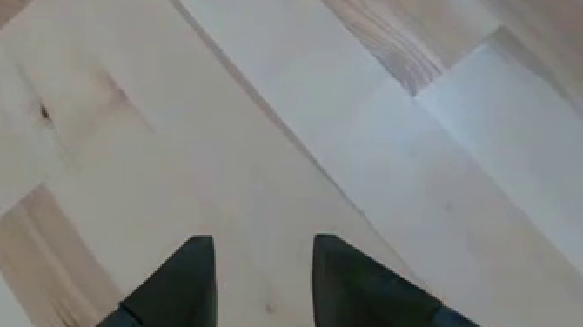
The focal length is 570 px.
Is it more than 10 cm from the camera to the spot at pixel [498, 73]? Yes.
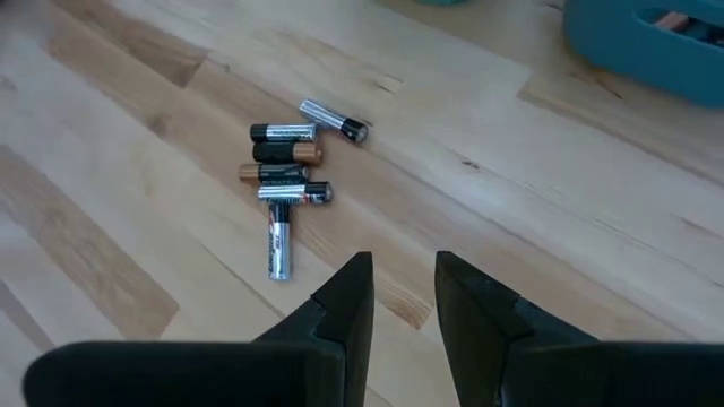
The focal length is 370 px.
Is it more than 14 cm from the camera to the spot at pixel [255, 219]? Yes.
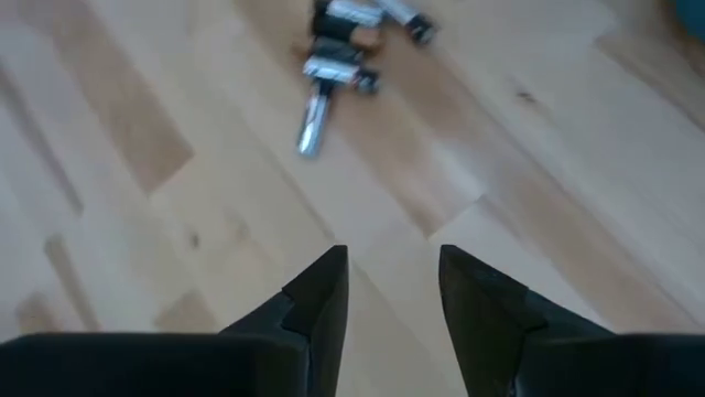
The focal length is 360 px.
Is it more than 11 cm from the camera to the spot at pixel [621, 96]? Yes.
